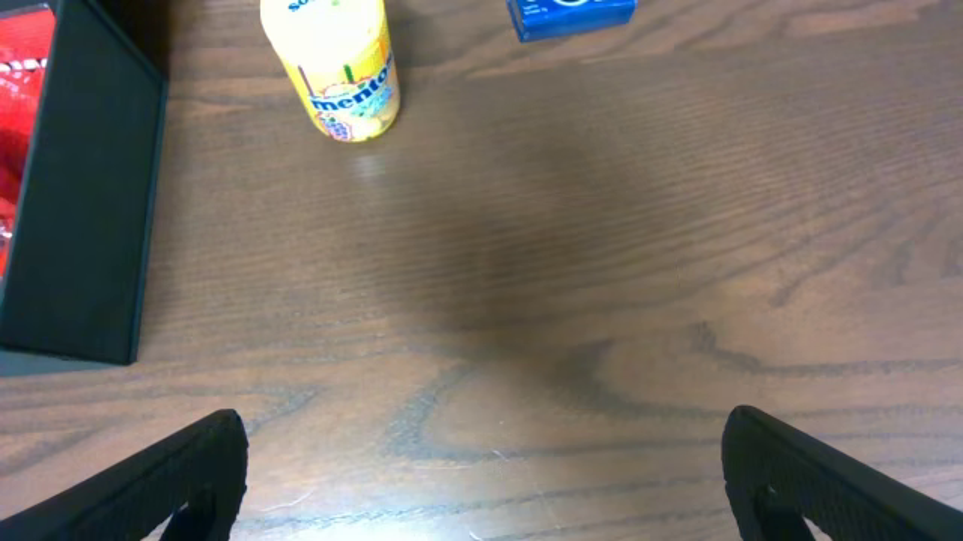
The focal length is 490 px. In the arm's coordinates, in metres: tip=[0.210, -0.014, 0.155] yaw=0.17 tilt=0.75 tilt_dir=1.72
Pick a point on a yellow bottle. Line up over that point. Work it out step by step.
Yellow bottle: pixel (328, 38)
Spot straight below the gripper: (470, 437)
Offset right in the picture ≈ -0.067 m
Offset up in the picture ≈ 0.170 m
Picture right, in the arm's axes = (cos(yaw), sin(yaw)) = (cos(0.17), sin(0.17)) = (0.986, 0.169)
Picture up, in the arm's axes = (-sin(yaw), cos(yaw)) = (-0.169, 0.986)
Move = offset right · picture right + offset up · picture up = -0.067 · (0.986, 0.169) + 0.170 · (-0.169, 0.986) = (-0.095, 0.156) m
Target = tip + move = (0.210, -0.014) + (-0.095, 0.156) = (0.115, 0.142) m
Distance to move = √((-0.095)² + 0.156²) = 0.183 m
Lined up already (within 0.02 m)? 0.183 ≥ 0.02, so no
